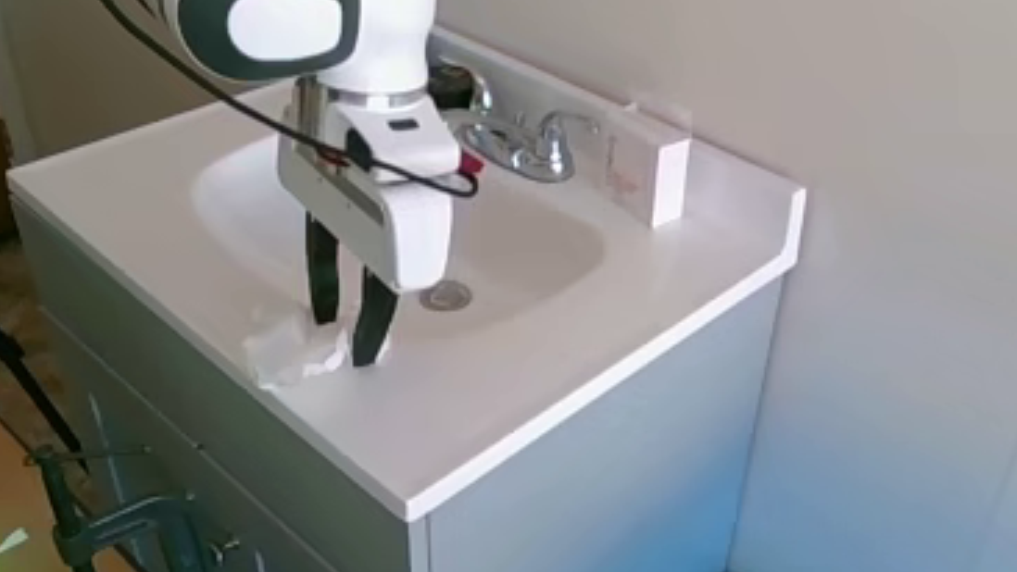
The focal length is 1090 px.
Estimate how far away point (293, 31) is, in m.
0.663
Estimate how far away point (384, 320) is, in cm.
81.6
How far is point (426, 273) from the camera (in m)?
0.749
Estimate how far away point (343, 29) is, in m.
0.680
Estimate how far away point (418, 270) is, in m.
0.744
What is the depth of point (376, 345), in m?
0.828
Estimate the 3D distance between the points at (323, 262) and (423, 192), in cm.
16.7
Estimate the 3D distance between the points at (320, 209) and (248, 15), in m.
0.198
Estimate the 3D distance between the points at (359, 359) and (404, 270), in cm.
12.1
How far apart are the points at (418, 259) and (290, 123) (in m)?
0.179
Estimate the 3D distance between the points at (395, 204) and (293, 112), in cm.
16.4
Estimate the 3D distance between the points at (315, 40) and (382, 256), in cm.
15.6
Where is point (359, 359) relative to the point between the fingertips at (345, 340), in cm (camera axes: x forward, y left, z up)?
-3.8, -1.8, -1.3
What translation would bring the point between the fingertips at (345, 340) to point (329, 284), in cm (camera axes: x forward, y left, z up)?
0.9, 1.5, 4.4
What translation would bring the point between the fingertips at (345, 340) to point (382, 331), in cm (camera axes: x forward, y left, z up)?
-4.3, -3.6, 0.8
